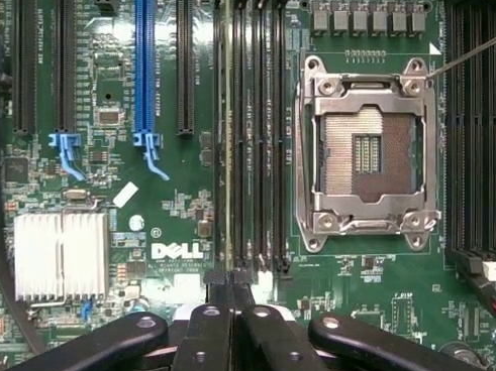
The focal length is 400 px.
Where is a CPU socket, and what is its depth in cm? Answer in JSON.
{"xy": [366, 127], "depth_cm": 20.8}
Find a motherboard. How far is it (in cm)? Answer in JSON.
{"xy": [224, 99], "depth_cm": 20.5}
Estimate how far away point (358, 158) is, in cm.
20.8
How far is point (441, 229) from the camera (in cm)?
21.2
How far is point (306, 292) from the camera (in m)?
0.21
